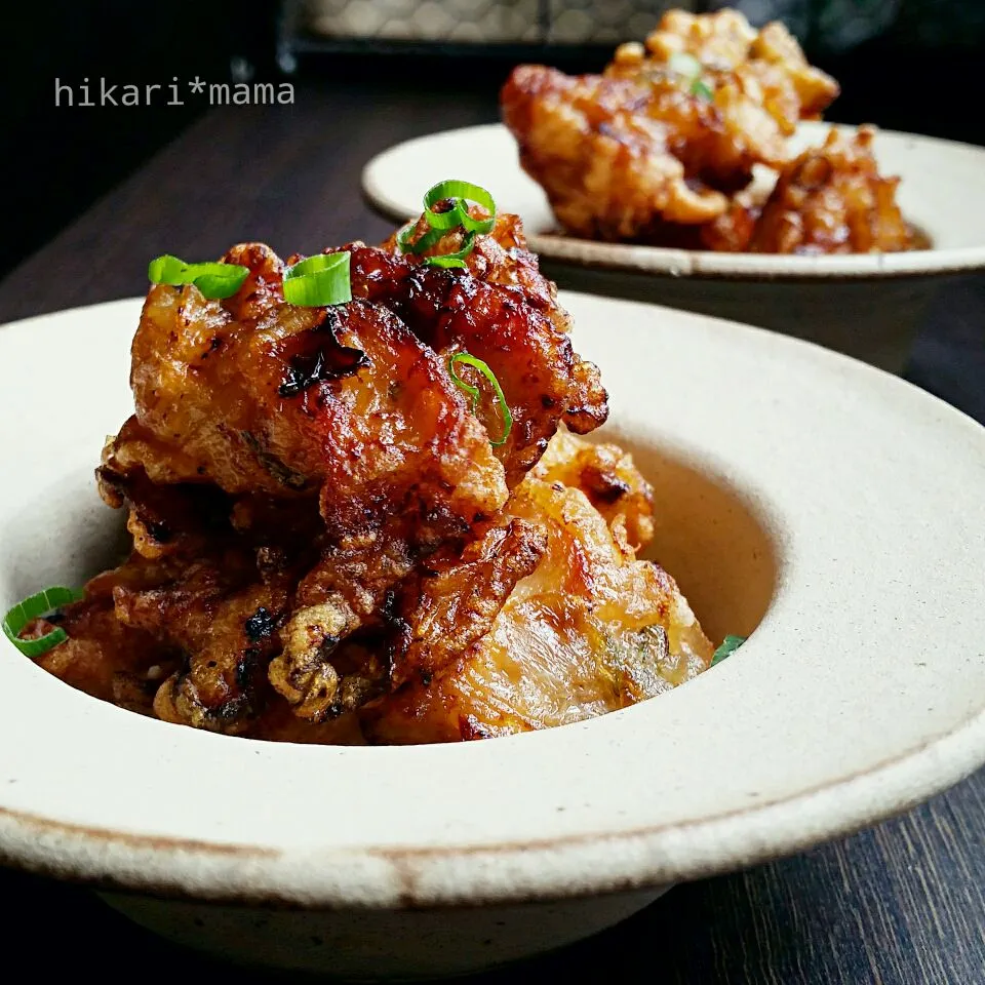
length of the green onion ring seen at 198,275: 1.5 cm.
